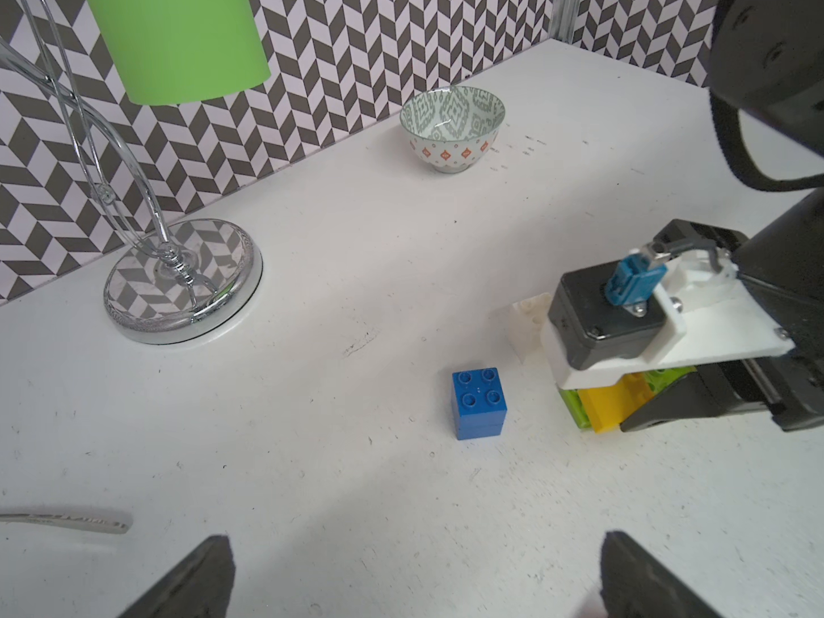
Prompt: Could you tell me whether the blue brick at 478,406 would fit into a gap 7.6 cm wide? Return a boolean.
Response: True

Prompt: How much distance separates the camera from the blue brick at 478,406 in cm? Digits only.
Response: 24.8

